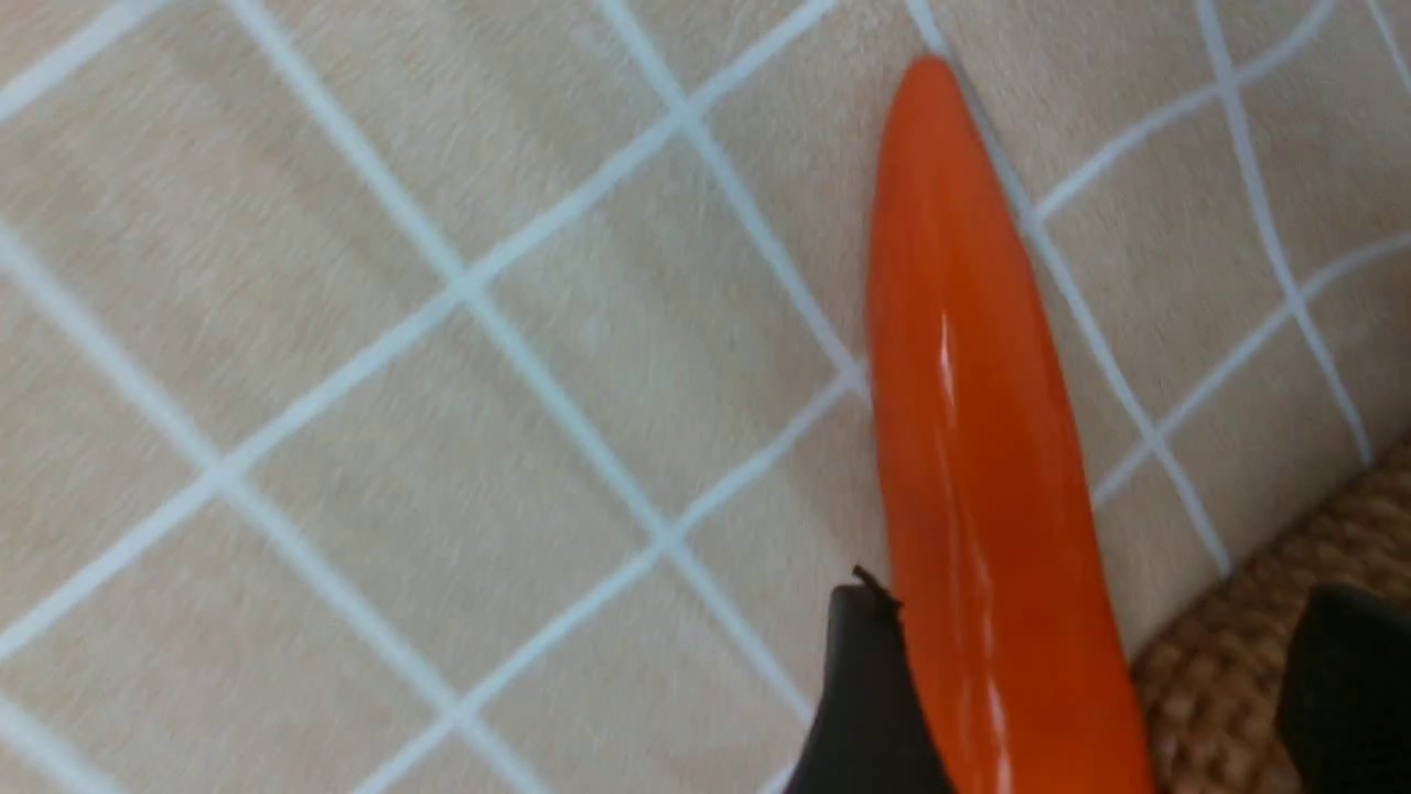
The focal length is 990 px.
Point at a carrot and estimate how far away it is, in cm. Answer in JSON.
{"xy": [959, 387], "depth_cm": 14.8}
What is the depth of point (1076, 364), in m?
0.178
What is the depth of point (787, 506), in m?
0.164
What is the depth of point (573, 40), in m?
0.141
